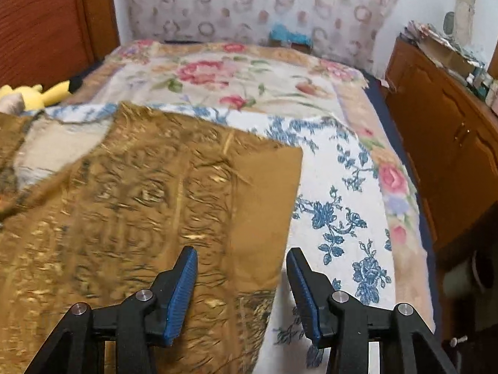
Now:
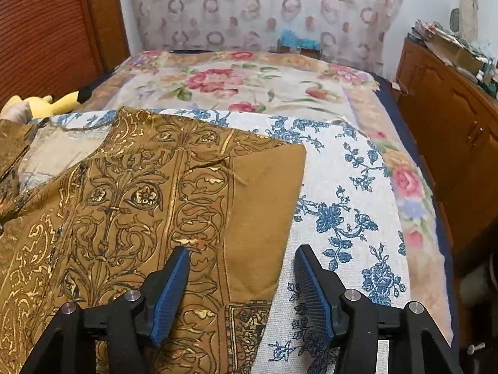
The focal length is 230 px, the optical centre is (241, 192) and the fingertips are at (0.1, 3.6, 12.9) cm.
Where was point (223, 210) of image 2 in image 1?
[228, 207]
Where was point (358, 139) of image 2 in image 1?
[350, 141]
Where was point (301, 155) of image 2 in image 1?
[299, 157]
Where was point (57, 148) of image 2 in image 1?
[55, 142]
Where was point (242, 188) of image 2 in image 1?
[245, 186]
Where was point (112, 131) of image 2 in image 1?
[112, 126]
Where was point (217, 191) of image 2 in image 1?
[222, 189]
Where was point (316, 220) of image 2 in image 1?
[311, 217]
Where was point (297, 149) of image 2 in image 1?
[295, 151]
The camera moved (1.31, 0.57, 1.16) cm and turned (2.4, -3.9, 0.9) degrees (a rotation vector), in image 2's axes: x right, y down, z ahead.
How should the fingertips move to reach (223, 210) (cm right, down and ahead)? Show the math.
In image 1: (228, 207)
Lens distortion: small
Without the rotation = (228, 207) rotated by (-2.4, 3.9, -0.9) degrees = (244, 217)
Parallax in x = 244 - 223 = 21 px
Pixels from centre = 244 - 241 = 3 px
Depth = (focal length * move right - pixels from centre * move ahead) / parallax = (230 * 1.31 - 3 * 1.16) / 21 = (301.3 - 3.48) / 21 = 297.82 / 21 = 14.2 cm
Right of the camera = (x - centre x) * depth / focal length = (223 - 241) * 14.2 / 230 = -1.1 cm
Down from the camera = (y - centre y) * depth / focal length = (210 - 192) * 14.2 / 230 = 1.1 cm
Offset = (right, down, depth) - fingertips = (-1.1, 1.1, 14.2) - (0.1, 3.6, 12.9) = (-1.2, -2.5, 1.3) cm
Would the fingertips close on that exact spot? no
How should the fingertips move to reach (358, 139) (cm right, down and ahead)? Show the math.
In image 1: (350, 141)
Lens distortion: too large to triangulate
Depth by eye: about 19.1 cm
Right of the camera: about 10.9 cm
Down from the camera: about -5.0 cm
Offset = (right, down, depth) - fingertips = (10.9, -5.0, 19.1) - (0.1, 3.6, 12.9) = (10.8, -8.6, 6.2) cm
Would the fingertips close on that exact spot? no
